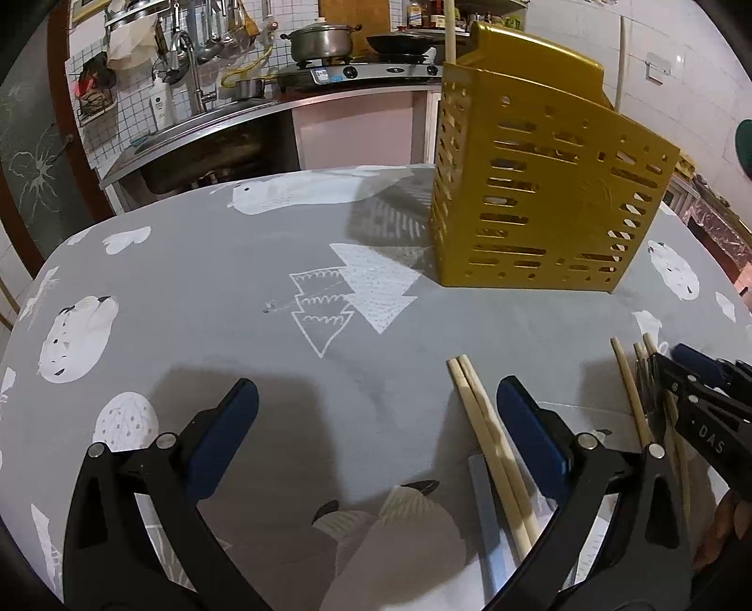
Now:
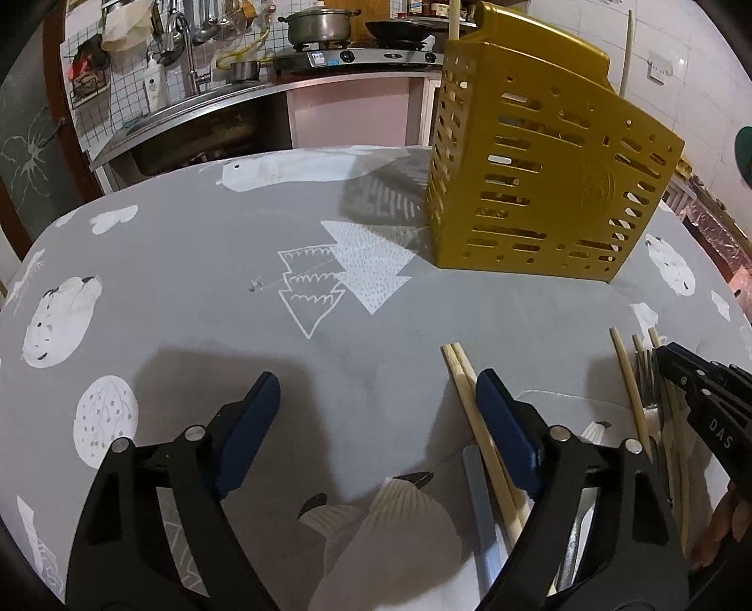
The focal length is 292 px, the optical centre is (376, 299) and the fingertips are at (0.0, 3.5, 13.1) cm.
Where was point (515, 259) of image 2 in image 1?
[517, 275]
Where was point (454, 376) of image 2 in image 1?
[459, 388]
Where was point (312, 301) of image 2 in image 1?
[323, 322]
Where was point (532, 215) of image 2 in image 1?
[531, 232]
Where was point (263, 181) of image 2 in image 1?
[273, 204]
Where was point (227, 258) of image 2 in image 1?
[240, 280]
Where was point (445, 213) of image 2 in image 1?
[448, 234]
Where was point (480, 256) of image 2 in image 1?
[482, 274]
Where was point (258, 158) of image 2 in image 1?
[267, 181]
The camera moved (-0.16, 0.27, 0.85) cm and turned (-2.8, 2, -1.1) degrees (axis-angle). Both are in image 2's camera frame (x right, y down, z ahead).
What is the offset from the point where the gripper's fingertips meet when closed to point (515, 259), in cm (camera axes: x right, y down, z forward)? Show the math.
Match in image 1: (517, 275)
Lens distortion: small
With the camera's turn undone = (517, 275) rotated by (2.8, -2, 1.1) degrees = (506, 264)
Disparity in x = 506 − 515 = -9 px, too small to triangulate
Depth by eye ≈ 16.5 cm
Right of the camera ≈ 8.7 cm
Down from the camera ≈ -2.5 cm
Offset = (right, down, depth) − fingertips = (8.7, -2.5, 16.5) − (0.0, 3.5, 13.1) = (8.7, -6.0, 3.4) cm
Between the fingers? no
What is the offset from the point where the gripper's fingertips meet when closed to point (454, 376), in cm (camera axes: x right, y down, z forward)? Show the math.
Match in image 1: (459, 388)
Lens distortion: small
With the camera's turn undone = (459, 388) rotated by (2.8, -2, 1.1) degrees = (446, 373)
Disparity in x = 446 − 454 = -8 px, too small to triangulate
Depth by eye ≈ 12.5 cm
Right of the camera ≈ 3.6 cm
Down from the camera ≈ 3.5 cm
Offset = (right, down, depth) − fingertips = (3.6, 3.5, 12.5) − (0.0, 3.5, 13.1) = (3.6, 0.0, -0.6) cm
Between the fingers? maybe
